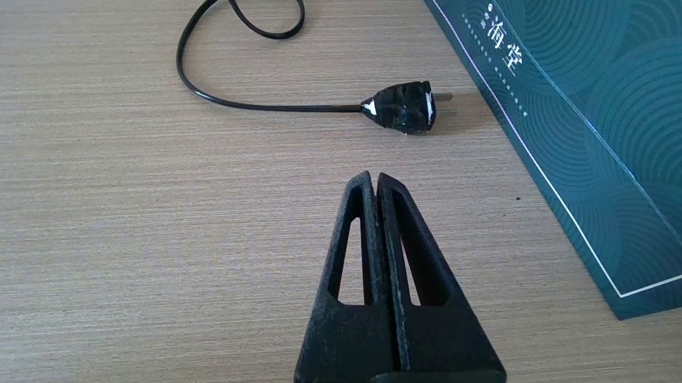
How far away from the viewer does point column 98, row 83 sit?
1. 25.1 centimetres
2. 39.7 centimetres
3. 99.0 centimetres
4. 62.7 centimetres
1.
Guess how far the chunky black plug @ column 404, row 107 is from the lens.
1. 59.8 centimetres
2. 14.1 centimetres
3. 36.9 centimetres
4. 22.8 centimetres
4.
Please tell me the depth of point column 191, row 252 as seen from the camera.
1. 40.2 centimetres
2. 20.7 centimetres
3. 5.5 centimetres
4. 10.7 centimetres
2.
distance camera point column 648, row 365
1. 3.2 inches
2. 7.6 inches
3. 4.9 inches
2.
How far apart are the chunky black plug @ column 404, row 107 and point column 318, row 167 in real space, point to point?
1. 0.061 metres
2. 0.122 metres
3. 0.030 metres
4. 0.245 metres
1.
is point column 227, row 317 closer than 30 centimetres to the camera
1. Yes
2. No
1.
